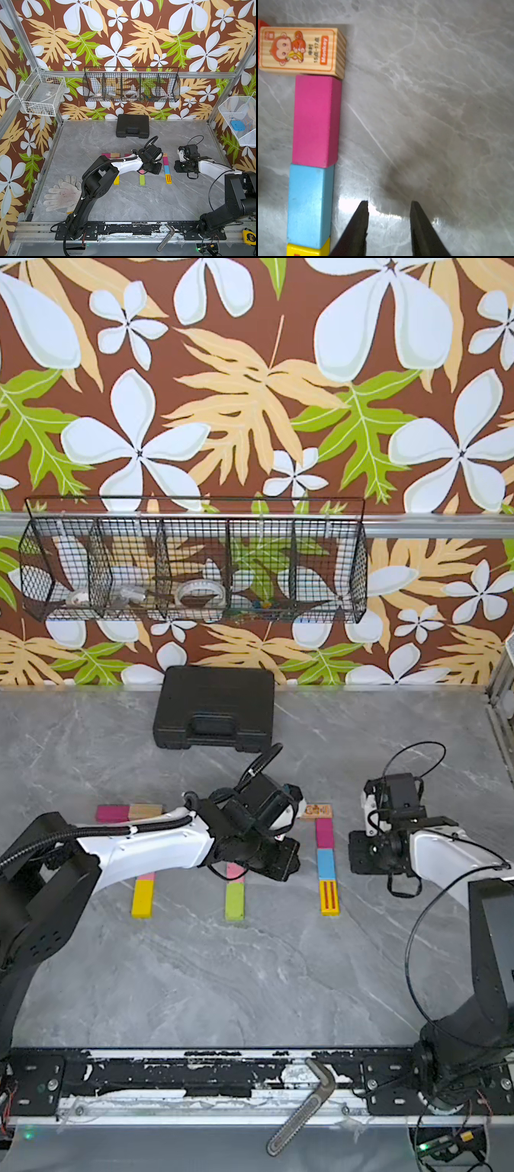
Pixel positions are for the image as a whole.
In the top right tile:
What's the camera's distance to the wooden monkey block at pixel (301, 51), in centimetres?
10.4 cm

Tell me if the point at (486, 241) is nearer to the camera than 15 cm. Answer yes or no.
yes

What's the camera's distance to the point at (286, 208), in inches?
5.0 in

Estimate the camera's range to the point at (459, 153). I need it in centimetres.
10.4 cm

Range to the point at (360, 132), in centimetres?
11.4 cm

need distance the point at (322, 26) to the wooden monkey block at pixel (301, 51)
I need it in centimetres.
2.9 cm

